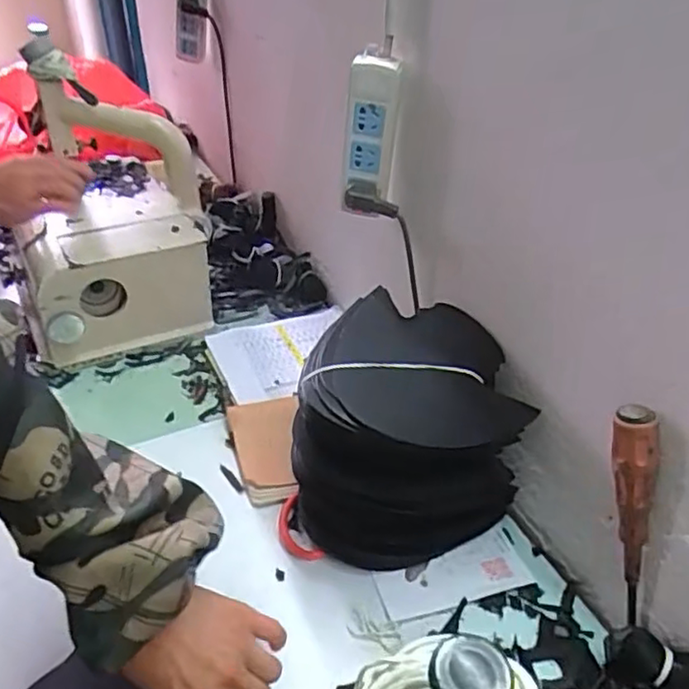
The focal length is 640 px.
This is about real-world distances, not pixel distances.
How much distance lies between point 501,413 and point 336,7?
424 mm

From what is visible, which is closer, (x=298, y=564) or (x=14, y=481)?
(x=14, y=481)

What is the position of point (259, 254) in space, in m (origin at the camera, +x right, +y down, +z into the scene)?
(-0.135, -0.143, 1.013)

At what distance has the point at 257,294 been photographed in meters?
0.964

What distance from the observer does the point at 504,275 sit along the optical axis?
28.73 inches

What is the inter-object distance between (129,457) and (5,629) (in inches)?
9.99

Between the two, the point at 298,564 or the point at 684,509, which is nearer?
the point at 684,509

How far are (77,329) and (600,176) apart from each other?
24.93 inches

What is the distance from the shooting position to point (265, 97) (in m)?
1.008

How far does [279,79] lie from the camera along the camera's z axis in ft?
3.055

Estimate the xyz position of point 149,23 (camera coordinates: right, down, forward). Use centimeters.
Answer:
(-39.8, -65.4, 130.1)

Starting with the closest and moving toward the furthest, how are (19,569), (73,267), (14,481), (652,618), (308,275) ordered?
(14,481) → (652,618) → (19,569) → (73,267) → (308,275)

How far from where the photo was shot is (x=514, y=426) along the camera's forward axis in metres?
0.566

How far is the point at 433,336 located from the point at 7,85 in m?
1.102

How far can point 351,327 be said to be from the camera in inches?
24.14

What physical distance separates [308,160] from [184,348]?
1.347ft

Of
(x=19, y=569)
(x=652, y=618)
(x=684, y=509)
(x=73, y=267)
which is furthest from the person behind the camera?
(x=73, y=267)

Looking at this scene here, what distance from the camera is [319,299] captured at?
0.995 meters

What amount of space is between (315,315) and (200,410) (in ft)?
0.793

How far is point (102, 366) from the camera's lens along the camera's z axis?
82.4cm

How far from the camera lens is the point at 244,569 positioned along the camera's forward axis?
607mm

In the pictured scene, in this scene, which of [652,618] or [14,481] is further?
[652,618]

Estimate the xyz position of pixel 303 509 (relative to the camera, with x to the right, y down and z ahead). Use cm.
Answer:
(-4.0, 16.2, 62.5)
